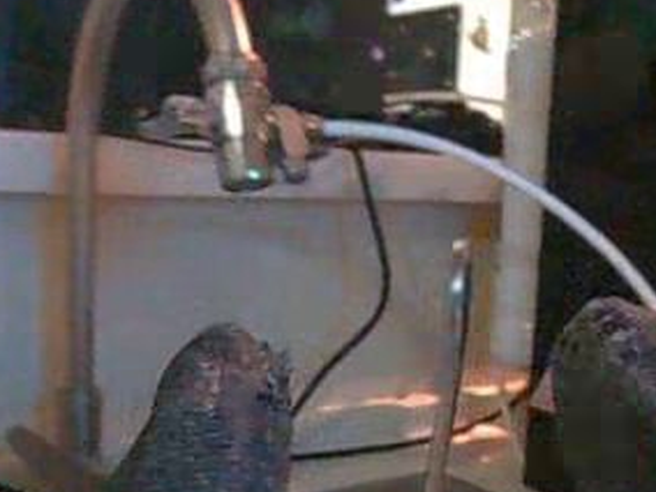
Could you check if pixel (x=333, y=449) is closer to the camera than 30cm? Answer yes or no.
no

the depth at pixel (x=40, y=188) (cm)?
about 53.5cm

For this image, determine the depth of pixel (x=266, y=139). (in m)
about 0.382m

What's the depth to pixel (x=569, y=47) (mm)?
about 612mm

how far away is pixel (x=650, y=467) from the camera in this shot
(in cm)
about 7.6cm

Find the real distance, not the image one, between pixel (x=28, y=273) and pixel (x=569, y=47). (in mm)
about 368mm

